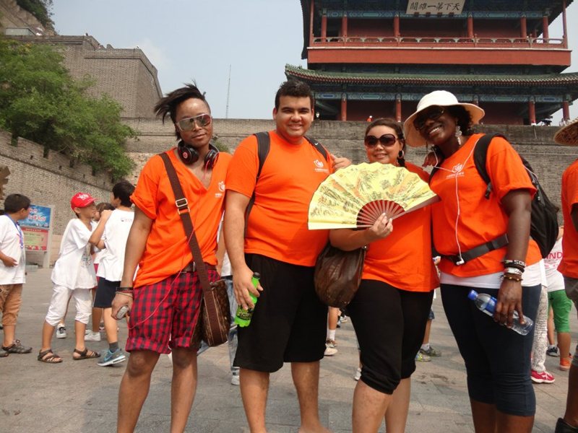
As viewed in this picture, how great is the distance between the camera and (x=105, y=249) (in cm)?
433

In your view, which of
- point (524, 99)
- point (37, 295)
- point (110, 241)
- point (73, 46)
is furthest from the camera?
point (73, 46)

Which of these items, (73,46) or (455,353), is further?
(73,46)

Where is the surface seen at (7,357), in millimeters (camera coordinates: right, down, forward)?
(-2566, 1288, 3885)

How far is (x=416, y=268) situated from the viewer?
1901mm

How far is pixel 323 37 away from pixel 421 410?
26.5 metres

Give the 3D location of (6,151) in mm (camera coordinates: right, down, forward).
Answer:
(-9664, -2234, 14555)

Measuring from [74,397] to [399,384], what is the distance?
2.17 meters

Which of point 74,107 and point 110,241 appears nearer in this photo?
point 110,241

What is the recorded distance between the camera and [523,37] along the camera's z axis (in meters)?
25.7

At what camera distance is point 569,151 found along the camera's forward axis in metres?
23.2

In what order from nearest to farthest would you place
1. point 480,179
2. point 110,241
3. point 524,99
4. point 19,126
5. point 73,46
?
point 480,179, point 110,241, point 19,126, point 524,99, point 73,46

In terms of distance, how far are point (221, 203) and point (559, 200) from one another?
25.3 metres

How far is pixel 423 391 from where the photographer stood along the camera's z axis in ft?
10.7

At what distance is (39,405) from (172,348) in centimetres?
126

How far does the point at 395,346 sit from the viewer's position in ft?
5.93

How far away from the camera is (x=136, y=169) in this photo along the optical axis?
2445 centimetres

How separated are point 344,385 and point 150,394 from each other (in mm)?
1463

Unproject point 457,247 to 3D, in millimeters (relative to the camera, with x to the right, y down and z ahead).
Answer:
(739, 134, 1865)

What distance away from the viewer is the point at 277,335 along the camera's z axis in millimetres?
1948

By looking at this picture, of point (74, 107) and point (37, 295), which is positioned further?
point (74, 107)

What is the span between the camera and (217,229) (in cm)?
221

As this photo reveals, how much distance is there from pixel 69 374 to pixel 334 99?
2508 centimetres
